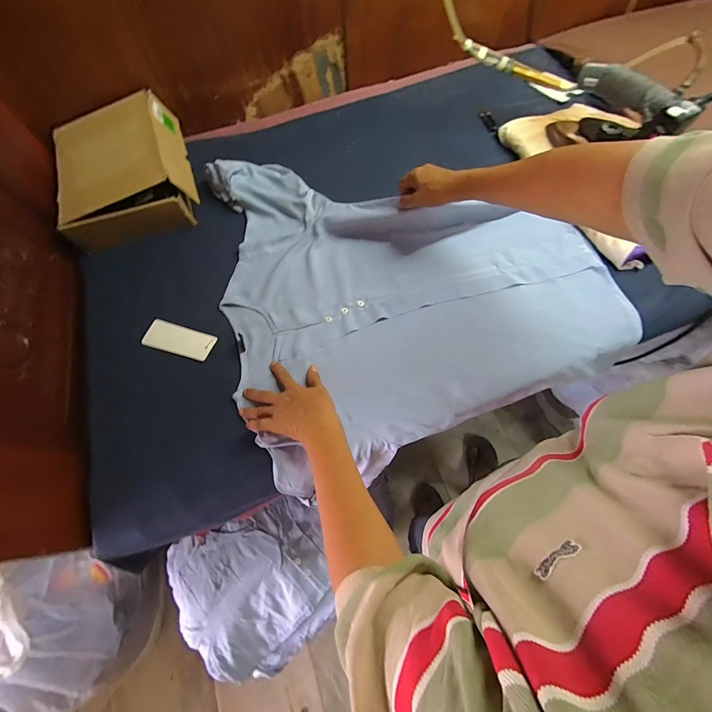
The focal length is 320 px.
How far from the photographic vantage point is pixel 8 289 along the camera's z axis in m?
0.471

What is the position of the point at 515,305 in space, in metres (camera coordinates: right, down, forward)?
(0.263, -0.082, 0.534)

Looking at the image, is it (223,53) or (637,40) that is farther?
(637,40)

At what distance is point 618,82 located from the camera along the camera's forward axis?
53.2 cm

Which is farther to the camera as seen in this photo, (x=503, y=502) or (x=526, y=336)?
(x=526, y=336)

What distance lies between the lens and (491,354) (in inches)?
19.60

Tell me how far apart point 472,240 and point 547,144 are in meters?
0.281

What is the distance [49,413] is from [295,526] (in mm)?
474

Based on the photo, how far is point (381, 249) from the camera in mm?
603

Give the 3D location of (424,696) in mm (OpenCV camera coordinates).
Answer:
(37, 185, 177)

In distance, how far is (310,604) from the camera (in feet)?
2.096

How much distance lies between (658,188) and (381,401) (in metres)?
0.363

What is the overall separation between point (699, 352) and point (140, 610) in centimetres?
158.2

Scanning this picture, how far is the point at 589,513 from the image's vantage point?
0.222m

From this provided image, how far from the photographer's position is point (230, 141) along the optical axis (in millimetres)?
754

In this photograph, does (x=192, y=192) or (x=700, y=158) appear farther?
(x=192, y=192)

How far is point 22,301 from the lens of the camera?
1.594 feet

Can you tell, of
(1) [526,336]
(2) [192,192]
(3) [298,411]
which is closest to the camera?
(3) [298,411]

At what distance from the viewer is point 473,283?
562 mm

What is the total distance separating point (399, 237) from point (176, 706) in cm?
158.8

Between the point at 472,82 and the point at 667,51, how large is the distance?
351mm

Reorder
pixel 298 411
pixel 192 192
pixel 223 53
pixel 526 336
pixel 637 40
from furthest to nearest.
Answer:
pixel 637 40, pixel 223 53, pixel 192 192, pixel 526 336, pixel 298 411

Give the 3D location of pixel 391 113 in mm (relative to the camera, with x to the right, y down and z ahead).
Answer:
(85, -565, 756)
